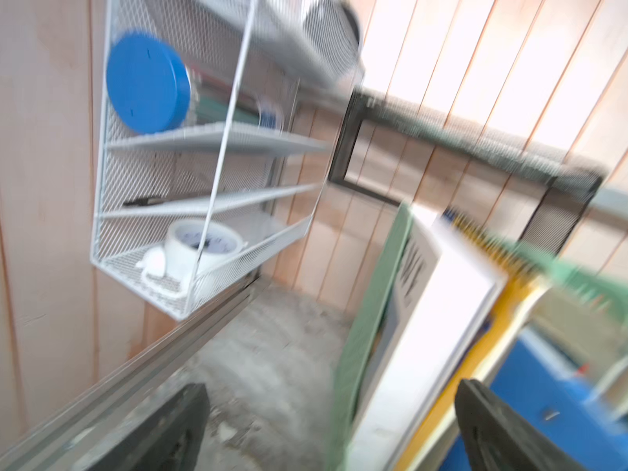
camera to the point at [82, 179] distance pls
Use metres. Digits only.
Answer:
0.27
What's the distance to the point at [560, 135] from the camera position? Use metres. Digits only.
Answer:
0.41
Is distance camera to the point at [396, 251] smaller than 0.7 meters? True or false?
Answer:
true
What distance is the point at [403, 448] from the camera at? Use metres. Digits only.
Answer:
0.22
